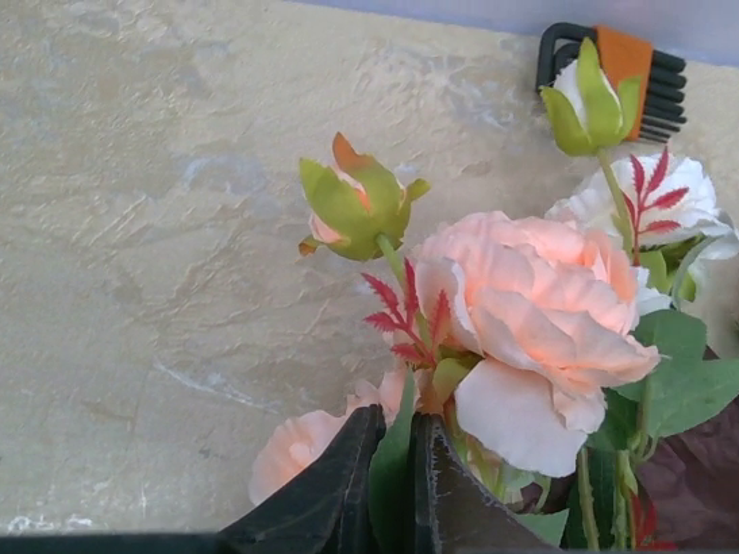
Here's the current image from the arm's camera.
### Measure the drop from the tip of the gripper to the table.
8.5 centimeters.

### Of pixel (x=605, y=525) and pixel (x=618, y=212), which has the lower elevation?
Pixel (x=605, y=525).

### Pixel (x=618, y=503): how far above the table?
2.7 centimeters.

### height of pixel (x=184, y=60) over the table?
0.0 centimeters.

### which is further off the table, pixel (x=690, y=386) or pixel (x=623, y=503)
Pixel (x=690, y=386).

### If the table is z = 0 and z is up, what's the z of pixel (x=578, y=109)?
5.6 centimeters.

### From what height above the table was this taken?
23.4 centimeters.

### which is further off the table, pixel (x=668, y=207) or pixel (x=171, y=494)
Pixel (x=668, y=207).

